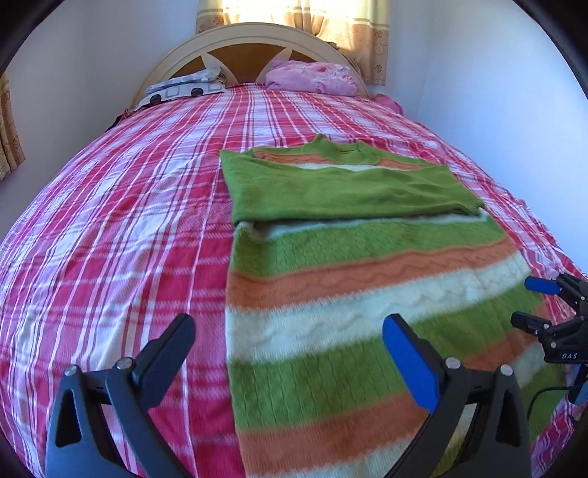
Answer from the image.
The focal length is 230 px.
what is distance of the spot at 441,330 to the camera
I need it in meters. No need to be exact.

Approximately 0.14 meters.

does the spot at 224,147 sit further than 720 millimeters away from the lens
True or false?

False.

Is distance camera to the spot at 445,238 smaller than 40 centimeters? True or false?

True.

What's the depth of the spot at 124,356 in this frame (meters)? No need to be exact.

It's roughly 0.13 meters from the lens.

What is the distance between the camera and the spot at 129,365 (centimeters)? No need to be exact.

About 6 centimeters.

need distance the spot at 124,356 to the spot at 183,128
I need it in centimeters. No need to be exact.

I'd say 61 centimeters.

